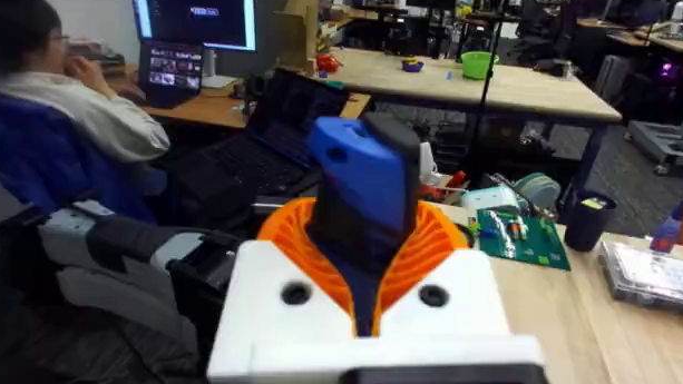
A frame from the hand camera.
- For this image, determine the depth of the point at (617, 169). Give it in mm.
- roughly 2925 millimeters
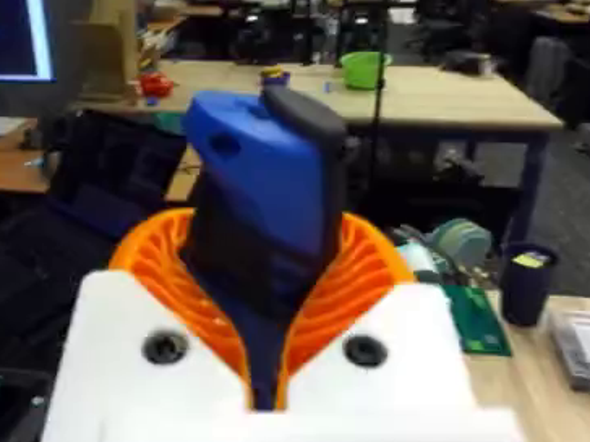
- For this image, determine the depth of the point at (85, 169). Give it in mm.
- roughly 1138 millimeters
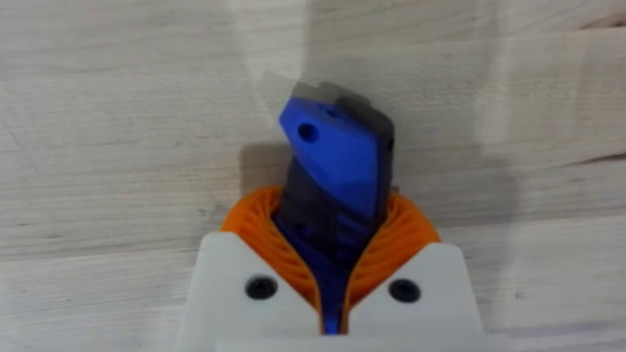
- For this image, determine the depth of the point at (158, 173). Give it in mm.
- roughly 146 millimeters
